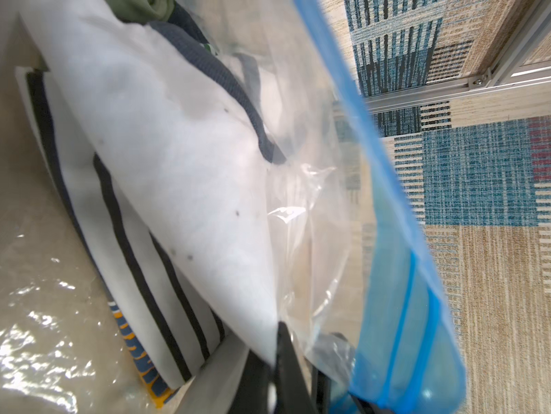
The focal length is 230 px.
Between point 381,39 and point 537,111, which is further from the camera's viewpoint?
point 537,111

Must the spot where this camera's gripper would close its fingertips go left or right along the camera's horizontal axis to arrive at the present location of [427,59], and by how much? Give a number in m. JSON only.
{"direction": "right", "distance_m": 0.319}

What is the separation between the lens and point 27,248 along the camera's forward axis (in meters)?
0.111

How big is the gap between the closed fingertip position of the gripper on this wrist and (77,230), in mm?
116

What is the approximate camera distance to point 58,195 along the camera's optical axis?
11.9 centimetres

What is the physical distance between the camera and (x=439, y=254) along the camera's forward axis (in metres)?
0.552

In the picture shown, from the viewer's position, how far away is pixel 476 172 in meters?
0.533

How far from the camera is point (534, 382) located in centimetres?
47.2

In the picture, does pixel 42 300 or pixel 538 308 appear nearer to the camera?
pixel 42 300

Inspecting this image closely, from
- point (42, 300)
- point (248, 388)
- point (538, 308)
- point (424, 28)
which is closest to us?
point (248, 388)

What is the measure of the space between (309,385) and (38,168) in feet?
0.583

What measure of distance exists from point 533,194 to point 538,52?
25.6 cm

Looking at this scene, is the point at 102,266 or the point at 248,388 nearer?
the point at 248,388

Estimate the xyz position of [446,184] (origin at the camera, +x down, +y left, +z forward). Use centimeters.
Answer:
(-5.2, -40.9, 55.5)

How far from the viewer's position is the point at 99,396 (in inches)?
5.32

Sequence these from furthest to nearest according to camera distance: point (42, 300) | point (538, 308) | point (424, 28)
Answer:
point (538, 308) > point (424, 28) > point (42, 300)

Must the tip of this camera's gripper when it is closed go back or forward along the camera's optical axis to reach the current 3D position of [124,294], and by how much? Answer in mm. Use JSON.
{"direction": "forward", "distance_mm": 38}

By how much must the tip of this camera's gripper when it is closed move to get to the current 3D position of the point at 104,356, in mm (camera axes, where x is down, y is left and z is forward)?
(35, 100, 41)

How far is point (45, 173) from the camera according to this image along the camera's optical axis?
11.5 cm

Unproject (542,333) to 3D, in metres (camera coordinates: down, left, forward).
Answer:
(0.234, -0.530, 0.471)

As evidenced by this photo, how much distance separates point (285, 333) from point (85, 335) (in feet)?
0.397

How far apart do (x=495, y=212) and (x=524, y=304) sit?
0.182 m

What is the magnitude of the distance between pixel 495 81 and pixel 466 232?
307 mm

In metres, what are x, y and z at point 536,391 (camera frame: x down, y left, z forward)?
(0.339, -0.514, 0.471)

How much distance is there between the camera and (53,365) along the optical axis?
11.8 cm

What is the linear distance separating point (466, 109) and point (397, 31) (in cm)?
28.2

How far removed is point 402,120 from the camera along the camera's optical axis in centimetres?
60.4
